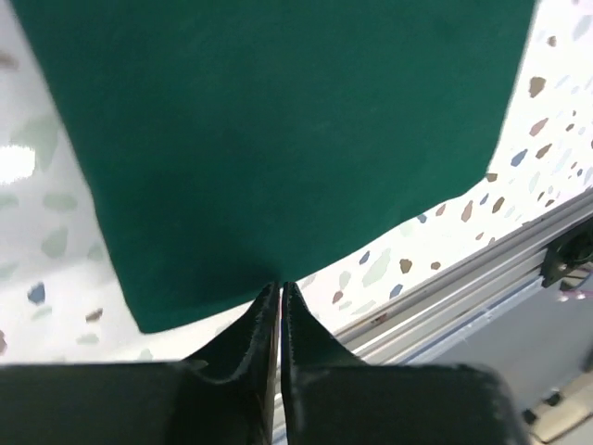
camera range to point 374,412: 3.1 cm
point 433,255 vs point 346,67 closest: point 346,67
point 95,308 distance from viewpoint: 17.7 cm
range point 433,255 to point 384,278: 5.0 cm
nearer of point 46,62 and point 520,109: point 46,62
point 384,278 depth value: 28.2 cm
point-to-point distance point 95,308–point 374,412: 18.3 cm
